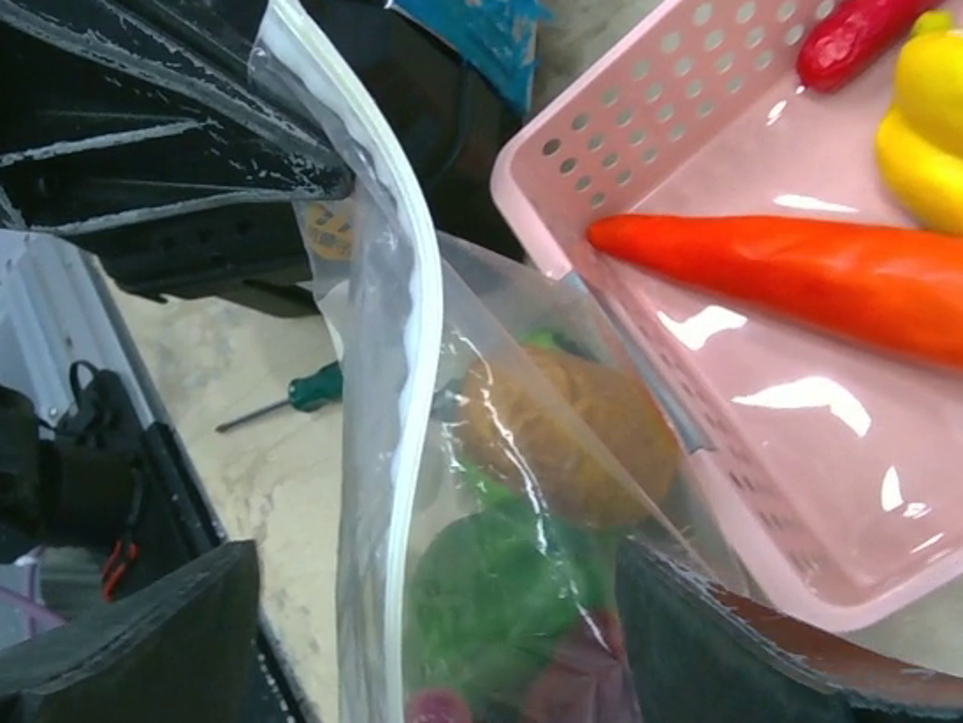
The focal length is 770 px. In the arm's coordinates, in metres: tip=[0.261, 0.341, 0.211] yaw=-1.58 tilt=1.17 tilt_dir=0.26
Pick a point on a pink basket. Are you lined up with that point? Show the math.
Pink basket: at (883, 467)
Where the gripper would land if it went straight down: (432, 555)
Error right in the picture: about 0.074 m
Error up in the picture: about 0.044 m
Picture right, in the arm's axes = (cos(yaw), sin(yaw)) = (cos(-1.58), sin(-1.58)) = (-0.009, -1.000)
Picture up, in the arm's axes = (-sin(yaw), cos(yaw)) = (1.000, -0.009)
Move = error right * picture right + error up * picture up = 0.074 * (-0.009, -1.000) + 0.044 * (1.000, -0.009) = (0.043, -0.074) m
Goal = tip + move = (0.261, 0.341) + (0.043, -0.074) = (0.304, 0.267) m
Distance to move = sqrt(0.043^2 + (-0.074)^2) = 0.086 m
Lined up (within 0.02 m)? 0.086 >= 0.02, so no
